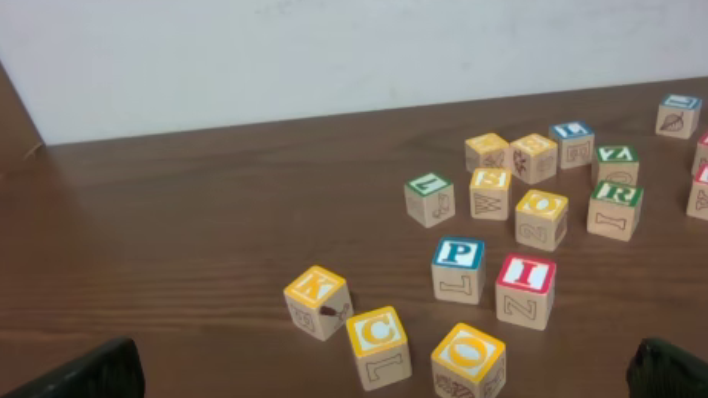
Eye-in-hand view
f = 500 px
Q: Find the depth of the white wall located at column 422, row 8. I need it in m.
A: 0.55 metres, roughly.
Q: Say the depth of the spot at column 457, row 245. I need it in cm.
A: It's about 33 centimetres away.
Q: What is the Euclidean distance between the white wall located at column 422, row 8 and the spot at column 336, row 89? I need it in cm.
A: Somewhere around 14 centimetres.
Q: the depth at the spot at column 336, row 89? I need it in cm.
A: I'd say 61 centimetres.
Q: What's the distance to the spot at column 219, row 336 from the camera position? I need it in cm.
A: Its depth is about 34 centimetres.
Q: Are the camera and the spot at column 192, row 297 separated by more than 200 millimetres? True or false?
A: true
